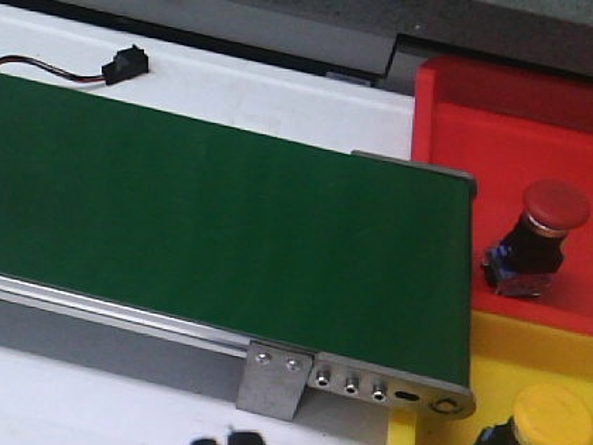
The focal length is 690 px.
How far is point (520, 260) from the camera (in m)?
0.432
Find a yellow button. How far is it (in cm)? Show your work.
Position in the image: (555, 425)
Opposite edges: (514, 420), (592, 420)
Apparent size = 592 - 514 = 78 px
Real size ≈ 3.6 cm
Depth = focal length * real size / apparent size = 690 * 3.6 / 78 = 31.8 cm
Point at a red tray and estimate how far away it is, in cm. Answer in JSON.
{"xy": [511, 126], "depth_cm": 56.5}
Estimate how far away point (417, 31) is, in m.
0.529
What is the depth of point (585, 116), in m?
0.557
